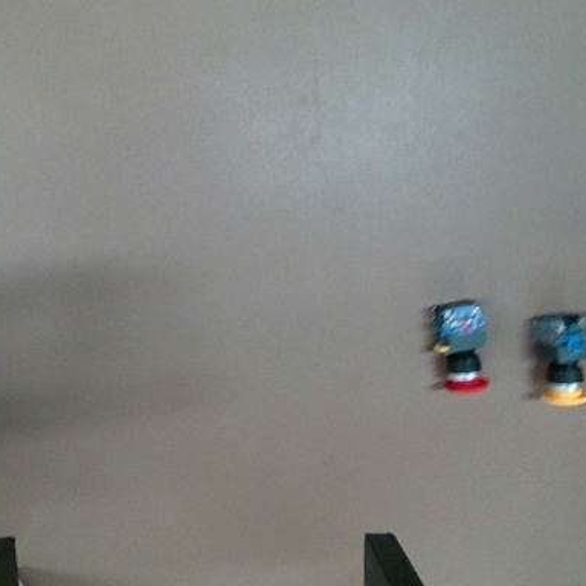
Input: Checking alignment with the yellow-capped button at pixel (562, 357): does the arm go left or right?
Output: right
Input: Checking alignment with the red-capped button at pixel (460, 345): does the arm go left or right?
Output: right
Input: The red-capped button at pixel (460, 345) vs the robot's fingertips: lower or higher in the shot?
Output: higher
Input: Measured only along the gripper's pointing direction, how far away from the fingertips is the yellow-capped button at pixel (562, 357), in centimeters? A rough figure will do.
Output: around 34cm
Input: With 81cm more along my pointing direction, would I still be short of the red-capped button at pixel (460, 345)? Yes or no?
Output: no
